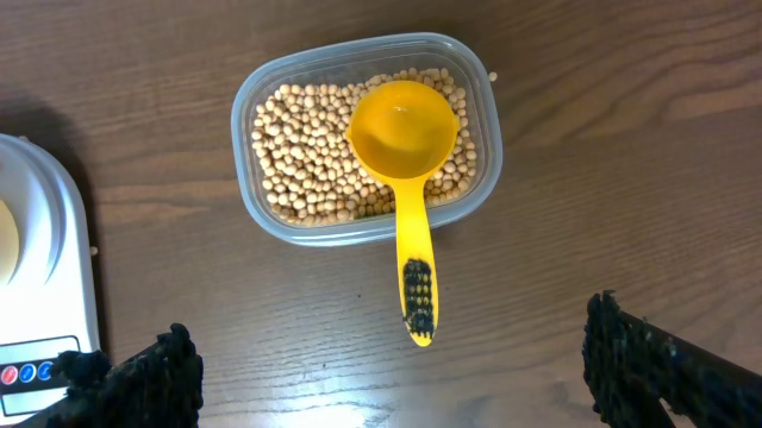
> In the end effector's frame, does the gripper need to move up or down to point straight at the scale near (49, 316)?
down
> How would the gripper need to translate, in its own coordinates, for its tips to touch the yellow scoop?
1.6 cm right; 1.9 cm up; 17.8 cm forward
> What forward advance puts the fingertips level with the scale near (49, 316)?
15.3 cm
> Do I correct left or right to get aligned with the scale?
left
